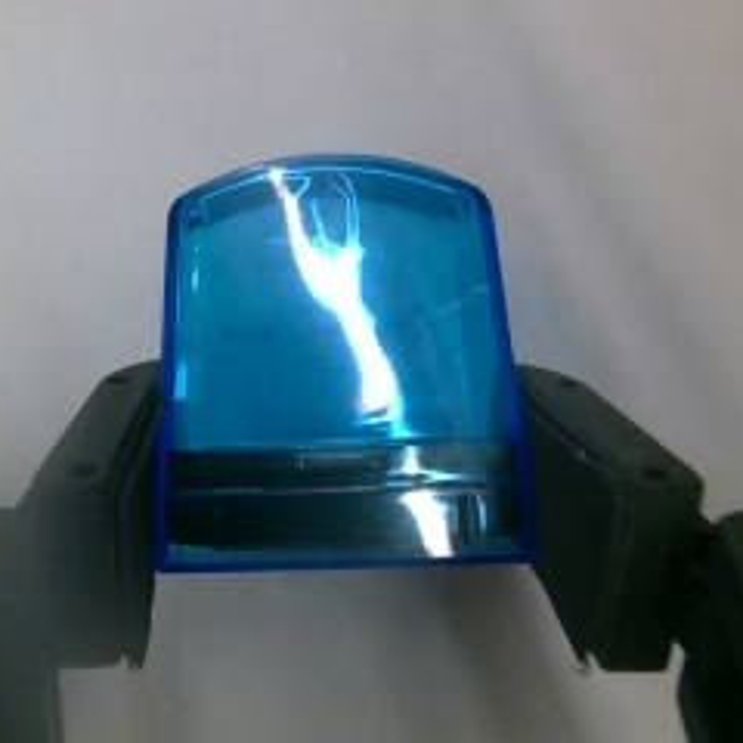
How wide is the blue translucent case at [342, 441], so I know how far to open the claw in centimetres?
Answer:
4
